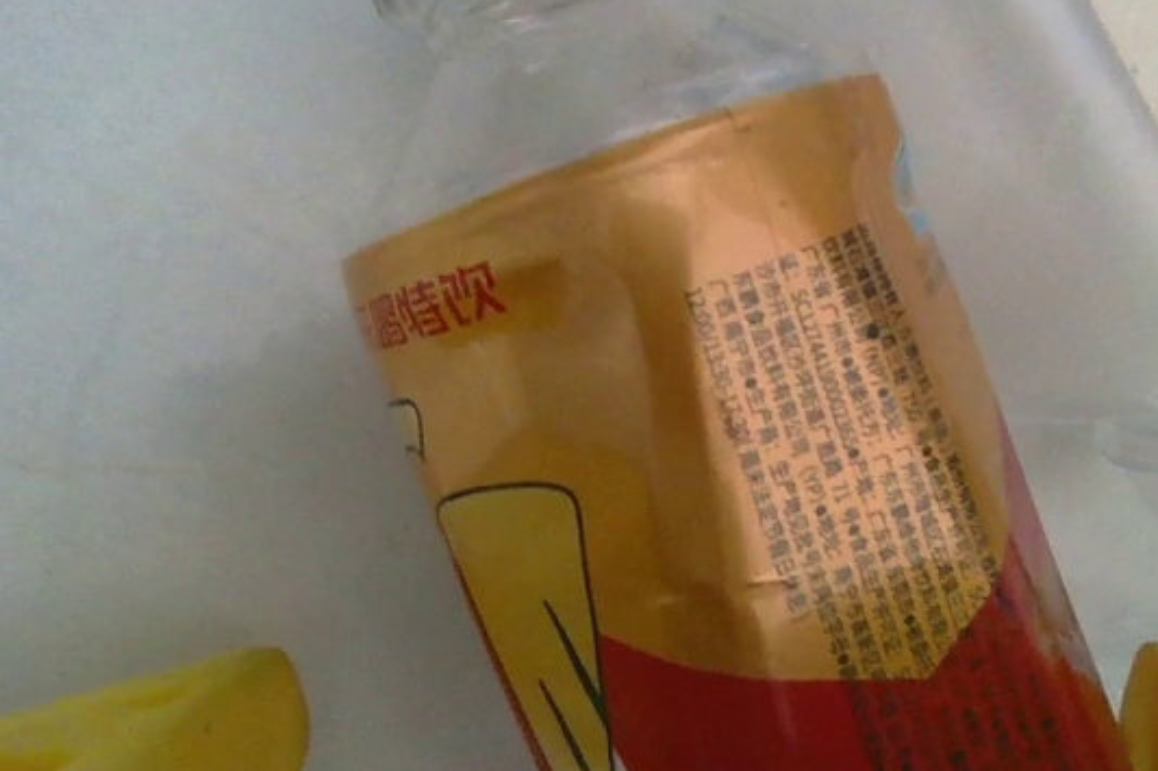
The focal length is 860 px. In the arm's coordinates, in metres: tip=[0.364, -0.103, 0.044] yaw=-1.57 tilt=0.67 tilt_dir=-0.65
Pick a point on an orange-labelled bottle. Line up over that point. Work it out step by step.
Orange-labelled bottle: pixel (739, 461)
Where the gripper would land: (710, 690)
Error right in the picture ≈ -0.012 m (measured in the arm's xy plane; from this camera angle, the point appears right of the landing spot)
Error up in the picture ≈ 0.026 m
Picture right, in the arm's axes = (cos(yaw), sin(yaw)) = (cos(-1.57), sin(-1.57)) = (0.001, -1.000)
Picture up, in the arm's axes = (-sin(yaw), cos(yaw)) = (1.000, 0.001)
Move = error right · picture right + error up · picture up = -0.012 · (0.001, -1.000) + 0.026 · (1.000, 0.001) = (0.026, 0.012) m
New position = tip + move = (0.364, -0.103) + (0.026, 0.012) = (0.390, -0.091) m
Distance to move = √(0.026² + 0.012²) = 0.029 m
Lined up before the move (within 0.02 m)? 0.029 ≥ 0.02, so no
